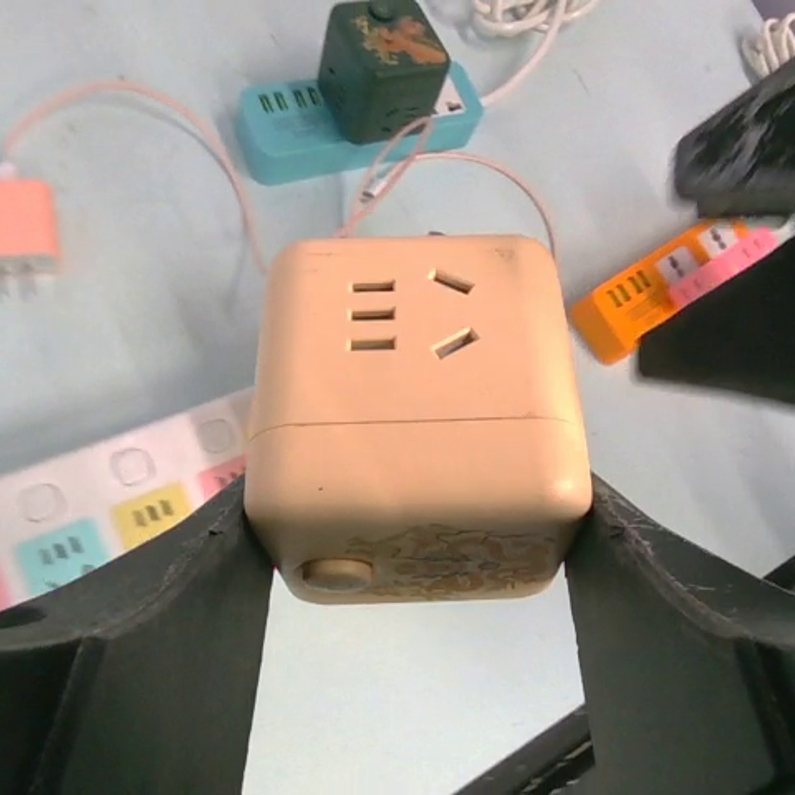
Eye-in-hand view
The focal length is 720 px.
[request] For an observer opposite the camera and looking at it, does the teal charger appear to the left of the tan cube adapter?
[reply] No.
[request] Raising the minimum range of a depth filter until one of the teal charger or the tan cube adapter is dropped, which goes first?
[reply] The tan cube adapter.
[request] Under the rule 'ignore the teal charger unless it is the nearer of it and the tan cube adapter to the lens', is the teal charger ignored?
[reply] Yes.
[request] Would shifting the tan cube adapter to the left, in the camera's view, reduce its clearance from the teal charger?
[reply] Yes.
